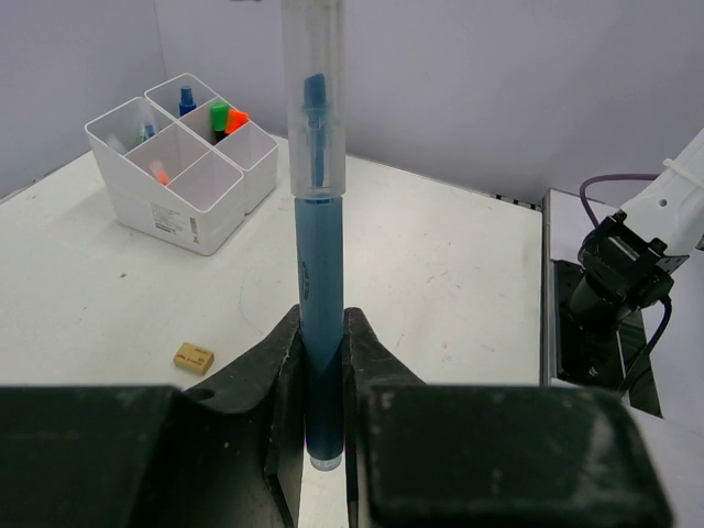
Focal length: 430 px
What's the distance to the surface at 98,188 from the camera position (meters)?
0.604 m.
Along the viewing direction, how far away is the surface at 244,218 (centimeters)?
59.0 cm.
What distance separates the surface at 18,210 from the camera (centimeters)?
55.3 cm.
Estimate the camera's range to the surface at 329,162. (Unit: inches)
3.7 in.
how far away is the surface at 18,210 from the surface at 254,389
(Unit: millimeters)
632 mm.
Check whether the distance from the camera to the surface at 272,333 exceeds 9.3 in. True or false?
False.
